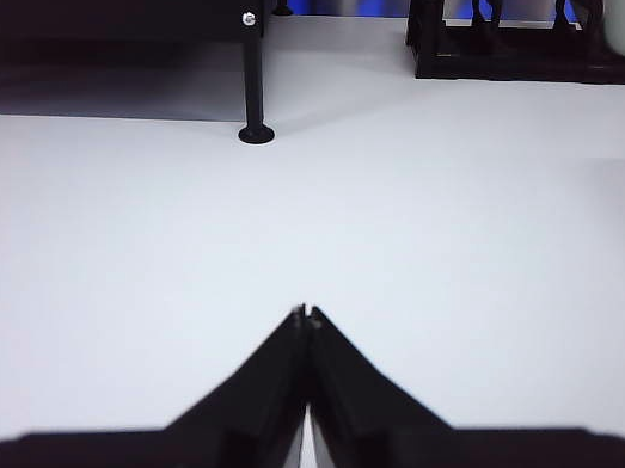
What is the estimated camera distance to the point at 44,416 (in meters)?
0.23

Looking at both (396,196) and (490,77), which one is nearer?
(396,196)

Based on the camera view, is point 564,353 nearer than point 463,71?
Yes

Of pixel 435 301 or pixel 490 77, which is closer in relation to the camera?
pixel 435 301

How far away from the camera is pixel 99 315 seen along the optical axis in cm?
27.2

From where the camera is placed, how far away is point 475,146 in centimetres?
41.9

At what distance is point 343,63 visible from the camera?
55.5cm

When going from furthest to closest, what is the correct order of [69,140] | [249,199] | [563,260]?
[69,140] > [249,199] > [563,260]

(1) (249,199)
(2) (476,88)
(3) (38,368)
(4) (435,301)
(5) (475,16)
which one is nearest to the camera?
(3) (38,368)

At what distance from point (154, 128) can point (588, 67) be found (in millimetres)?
405

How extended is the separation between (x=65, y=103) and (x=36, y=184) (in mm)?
130

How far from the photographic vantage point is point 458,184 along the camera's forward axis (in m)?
0.38

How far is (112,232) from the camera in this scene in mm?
326

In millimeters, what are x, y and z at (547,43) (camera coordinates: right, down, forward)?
(242, -196, 557)

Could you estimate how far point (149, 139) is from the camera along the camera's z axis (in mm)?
418

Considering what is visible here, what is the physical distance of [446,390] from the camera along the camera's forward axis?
24.2 cm

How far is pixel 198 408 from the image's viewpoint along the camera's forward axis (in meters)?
0.09

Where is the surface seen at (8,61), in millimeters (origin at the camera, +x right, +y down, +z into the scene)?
(-304, -173, 538)

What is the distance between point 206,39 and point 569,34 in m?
0.41

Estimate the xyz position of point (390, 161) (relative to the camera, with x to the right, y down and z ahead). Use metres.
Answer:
(0.057, -0.053, 0.398)

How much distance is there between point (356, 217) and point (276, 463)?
0.26 meters

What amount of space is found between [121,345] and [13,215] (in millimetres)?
139
